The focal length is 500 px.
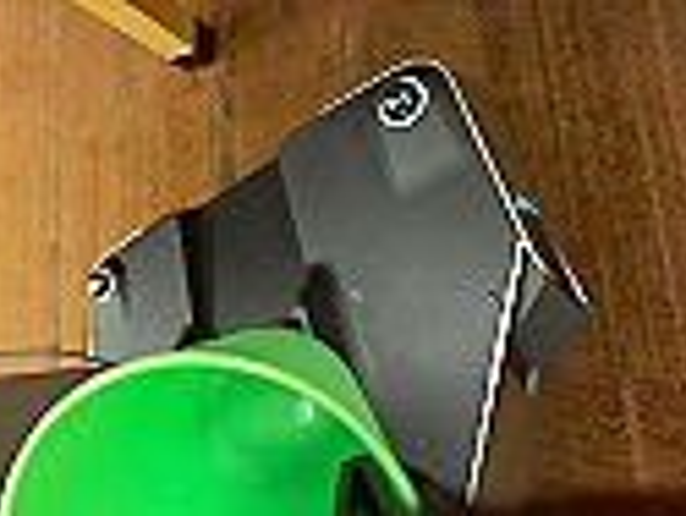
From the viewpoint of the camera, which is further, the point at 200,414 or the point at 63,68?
the point at 63,68

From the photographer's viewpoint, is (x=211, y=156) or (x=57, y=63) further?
(x=57, y=63)

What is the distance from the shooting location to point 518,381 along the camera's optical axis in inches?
19.61

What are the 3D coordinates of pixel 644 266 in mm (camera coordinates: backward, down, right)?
(-683, 11, 392)

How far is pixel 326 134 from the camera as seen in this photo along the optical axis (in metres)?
0.58

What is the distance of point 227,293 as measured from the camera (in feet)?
2.15

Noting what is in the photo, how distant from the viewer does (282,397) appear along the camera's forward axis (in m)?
0.18

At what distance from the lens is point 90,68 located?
4.104 feet

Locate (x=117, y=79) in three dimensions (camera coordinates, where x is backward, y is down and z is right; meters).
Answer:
(-1.196, -0.448, -0.563)

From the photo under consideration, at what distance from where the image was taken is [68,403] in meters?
0.13

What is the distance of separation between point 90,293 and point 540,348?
0.63 metres

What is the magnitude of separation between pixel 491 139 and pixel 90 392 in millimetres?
477

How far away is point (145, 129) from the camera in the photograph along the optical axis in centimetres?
113.4

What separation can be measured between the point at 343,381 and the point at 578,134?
2.286 feet

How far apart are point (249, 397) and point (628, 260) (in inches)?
25.96

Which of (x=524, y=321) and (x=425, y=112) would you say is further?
(x=425, y=112)

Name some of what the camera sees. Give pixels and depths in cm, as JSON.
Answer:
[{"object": "green bowl", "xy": [205, 441], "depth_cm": 17.1}]

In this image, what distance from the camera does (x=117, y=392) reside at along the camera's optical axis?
13.7 cm
